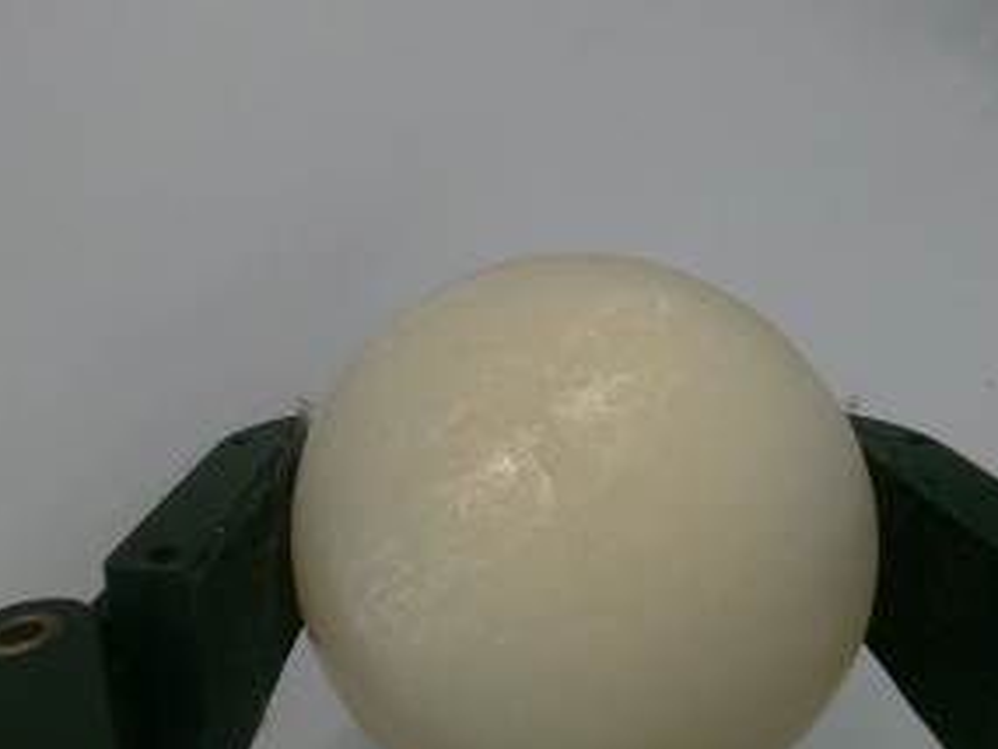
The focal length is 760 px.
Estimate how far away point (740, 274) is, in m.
0.206
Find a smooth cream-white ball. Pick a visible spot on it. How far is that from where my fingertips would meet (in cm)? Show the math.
Where the fingertips would meet: at (555, 470), depth ≈ 11.4 cm
Smooth cream-white ball: at (586, 516), depth ≈ 7.1 cm
Ahead = object depth - fingertip depth = 7.1 - 11.4 = -4.3 cm
Right of the fingertips ≈ -0.1 cm
Down from the fingertips ≈ 0.2 cm
Straight-line distance = √(ahead² + right² + down²) = √((-4.3)² + (-0.1)² + 0.2²) = 4.3 cm
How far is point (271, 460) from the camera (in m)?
0.084
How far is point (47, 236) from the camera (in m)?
0.216
